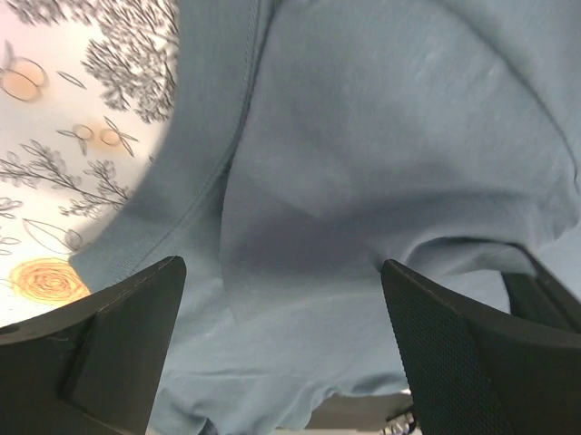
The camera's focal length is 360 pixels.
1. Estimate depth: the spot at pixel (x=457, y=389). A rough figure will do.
83 millimetres
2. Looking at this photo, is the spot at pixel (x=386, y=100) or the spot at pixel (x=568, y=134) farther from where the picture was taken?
the spot at pixel (x=568, y=134)
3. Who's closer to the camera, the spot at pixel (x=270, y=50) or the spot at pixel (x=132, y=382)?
the spot at pixel (x=132, y=382)
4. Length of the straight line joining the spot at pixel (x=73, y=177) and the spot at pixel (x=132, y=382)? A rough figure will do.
85 millimetres
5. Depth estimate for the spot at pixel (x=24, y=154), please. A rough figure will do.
129 millimetres
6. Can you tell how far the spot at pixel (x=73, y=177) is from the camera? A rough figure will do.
139 millimetres
